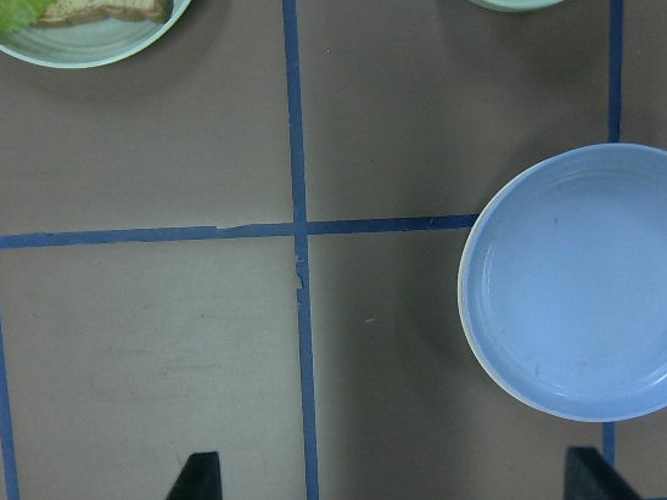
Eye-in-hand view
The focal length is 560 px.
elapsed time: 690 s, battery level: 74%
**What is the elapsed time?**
690 s

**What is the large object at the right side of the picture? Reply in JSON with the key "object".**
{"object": "plate"}

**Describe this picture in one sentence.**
A camera looks down on a grey-brown surface divided by strips of tape, with round dishes on it, some bread and something leafy on one of them, and dark gripper tips at the bottom edge.

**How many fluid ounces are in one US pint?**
16 fluid ounces

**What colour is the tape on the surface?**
Dark blue

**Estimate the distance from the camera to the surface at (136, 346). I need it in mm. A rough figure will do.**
450 millimeters

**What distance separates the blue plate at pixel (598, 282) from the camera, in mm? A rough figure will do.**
432 millimeters

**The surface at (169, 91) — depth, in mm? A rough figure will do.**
430 millimeters

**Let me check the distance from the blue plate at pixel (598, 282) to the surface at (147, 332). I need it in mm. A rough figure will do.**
355 millimeters

